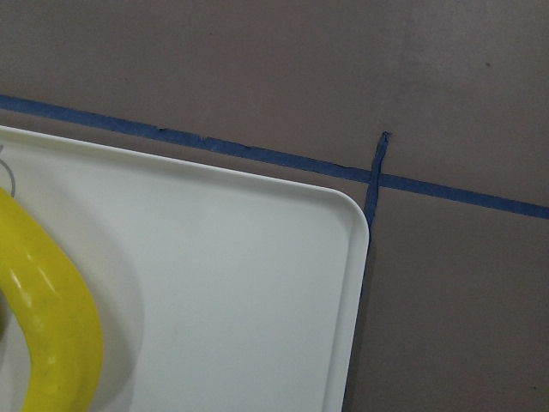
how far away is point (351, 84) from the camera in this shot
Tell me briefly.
0.310 m.
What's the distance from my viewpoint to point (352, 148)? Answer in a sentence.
Point (352, 148) sits about 0.308 m away.
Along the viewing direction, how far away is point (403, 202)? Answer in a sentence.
Its depth is about 0.311 m.
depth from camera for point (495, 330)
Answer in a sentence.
It's roughly 0.317 m from the lens.
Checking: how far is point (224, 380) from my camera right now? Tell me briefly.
Roughly 0.287 m.
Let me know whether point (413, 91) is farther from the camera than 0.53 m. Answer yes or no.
no
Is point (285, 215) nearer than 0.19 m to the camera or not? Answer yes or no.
no
